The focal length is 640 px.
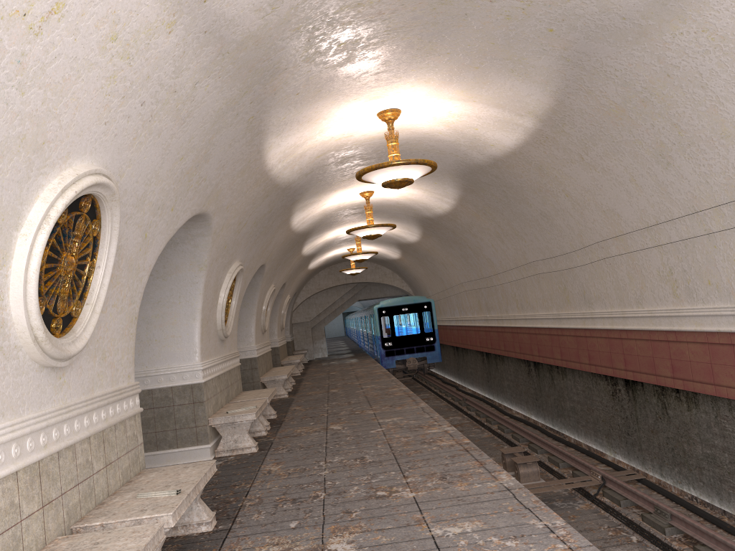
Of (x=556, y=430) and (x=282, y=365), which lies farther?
(x=282, y=365)

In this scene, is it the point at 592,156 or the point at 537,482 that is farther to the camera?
the point at 537,482

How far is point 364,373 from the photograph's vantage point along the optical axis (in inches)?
704

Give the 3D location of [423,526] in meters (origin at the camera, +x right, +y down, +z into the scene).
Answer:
(0.40, 1.81, 4.57)

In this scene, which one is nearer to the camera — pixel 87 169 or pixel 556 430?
pixel 87 169

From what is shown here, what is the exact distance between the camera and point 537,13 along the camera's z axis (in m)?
5.27

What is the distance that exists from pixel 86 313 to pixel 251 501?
8.40 ft

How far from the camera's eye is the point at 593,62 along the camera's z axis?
571 cm

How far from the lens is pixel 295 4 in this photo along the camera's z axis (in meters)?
4.51

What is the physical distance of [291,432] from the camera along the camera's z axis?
9382 mm

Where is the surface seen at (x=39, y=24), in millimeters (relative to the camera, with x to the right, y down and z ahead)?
(-1413, -1085, 2745)

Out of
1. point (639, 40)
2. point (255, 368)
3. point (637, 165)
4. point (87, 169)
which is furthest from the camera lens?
point (255, 368)

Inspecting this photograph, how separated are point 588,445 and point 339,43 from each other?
794 centimetres

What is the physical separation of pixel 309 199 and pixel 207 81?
21.6 feet

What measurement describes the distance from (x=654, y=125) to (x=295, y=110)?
3502mm

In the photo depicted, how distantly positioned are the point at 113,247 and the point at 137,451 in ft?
6.13

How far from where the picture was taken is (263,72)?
5225mm

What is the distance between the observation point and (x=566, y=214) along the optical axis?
8969 mm

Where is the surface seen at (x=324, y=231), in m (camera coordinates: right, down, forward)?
(-1.08, -1.12, 16.14)

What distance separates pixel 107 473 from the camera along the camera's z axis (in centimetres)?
453

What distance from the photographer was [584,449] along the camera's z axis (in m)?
10.1

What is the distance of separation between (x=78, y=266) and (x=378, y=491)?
3144mm

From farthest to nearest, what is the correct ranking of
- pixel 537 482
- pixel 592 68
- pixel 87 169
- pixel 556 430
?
1. pixel 556 430
2. pixel 537 482
3. pixel 592 68
4. pixel 87 169
